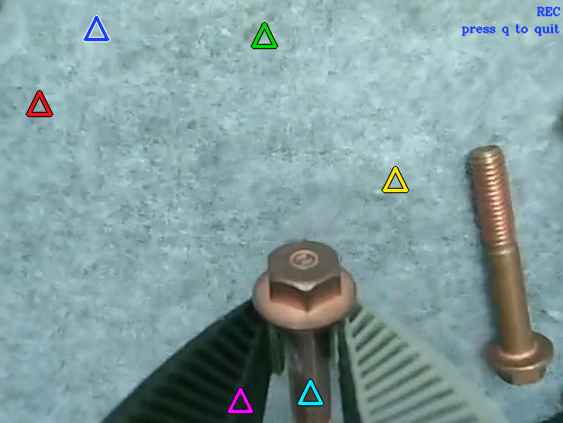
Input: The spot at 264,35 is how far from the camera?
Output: 14.4cm.
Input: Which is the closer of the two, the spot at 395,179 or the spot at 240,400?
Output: The spot at 240,400.
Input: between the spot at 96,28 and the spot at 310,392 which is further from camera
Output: The spot at 96,28.
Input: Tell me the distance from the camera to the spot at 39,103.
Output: 15.7cm.
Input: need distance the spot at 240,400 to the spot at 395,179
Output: 8.4cm.
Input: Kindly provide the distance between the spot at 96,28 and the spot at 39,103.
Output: 2.7cm.
